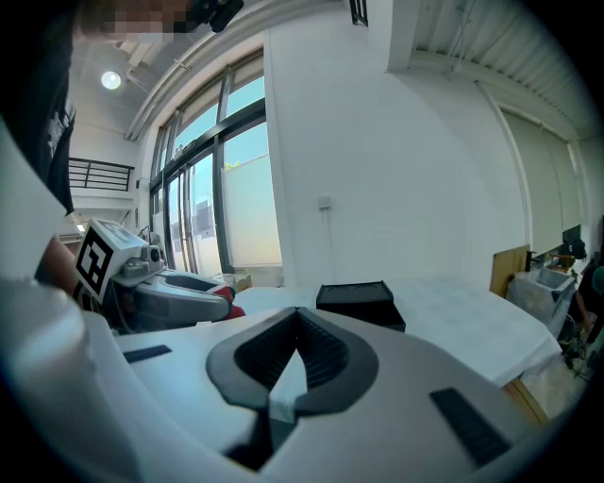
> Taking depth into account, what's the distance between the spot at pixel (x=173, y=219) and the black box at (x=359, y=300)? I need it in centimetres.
290.6 centimetres.
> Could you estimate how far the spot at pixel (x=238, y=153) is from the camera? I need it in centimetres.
153.2 centimetres.
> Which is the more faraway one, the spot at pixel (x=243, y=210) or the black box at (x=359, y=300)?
The spot at pixel (x=243, y=210).
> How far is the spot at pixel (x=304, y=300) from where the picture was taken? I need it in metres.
0.612 metres.
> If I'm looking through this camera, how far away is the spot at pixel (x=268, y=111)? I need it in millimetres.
1004 millimetres.
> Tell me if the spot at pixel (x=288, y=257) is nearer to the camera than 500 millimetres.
No.
